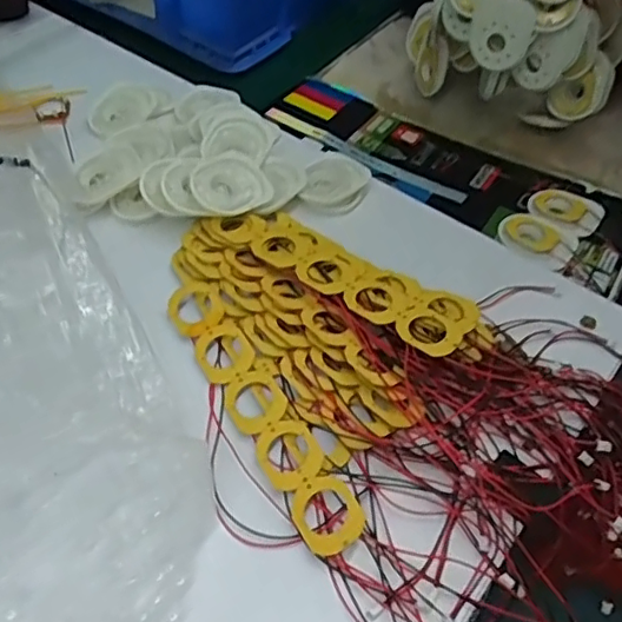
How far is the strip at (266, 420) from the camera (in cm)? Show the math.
Edges: (183, 285), (347, 548)
Actual size: about 17.5 cm
Size in the image = sqrt((347 - 183)^2 + (548 - 285)^2) = 310 px
Focal length: about 660 px
Depth = focal length * actual size / size in the image = 660 * 17.5 / 310 = 37.3 cm
